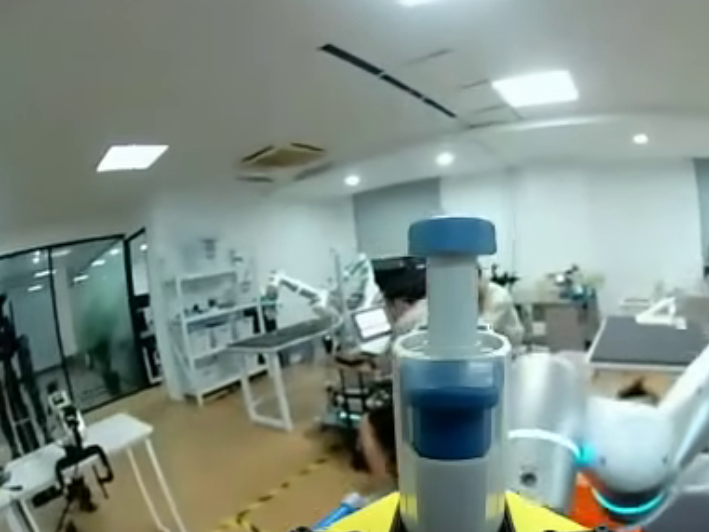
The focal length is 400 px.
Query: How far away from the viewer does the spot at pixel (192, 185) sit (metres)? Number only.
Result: 4.73
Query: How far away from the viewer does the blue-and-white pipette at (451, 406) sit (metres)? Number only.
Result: 0.08
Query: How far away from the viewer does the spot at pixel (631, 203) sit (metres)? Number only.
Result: 4.18
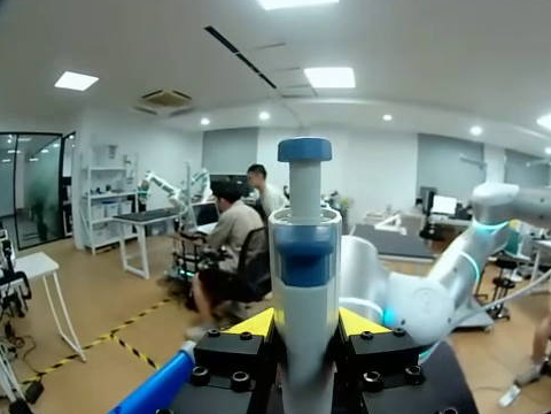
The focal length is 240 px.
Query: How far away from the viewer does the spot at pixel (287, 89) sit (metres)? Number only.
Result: 3.40
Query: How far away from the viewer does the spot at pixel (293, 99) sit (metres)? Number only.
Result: 3.72
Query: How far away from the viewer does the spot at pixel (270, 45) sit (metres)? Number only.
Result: 2.11
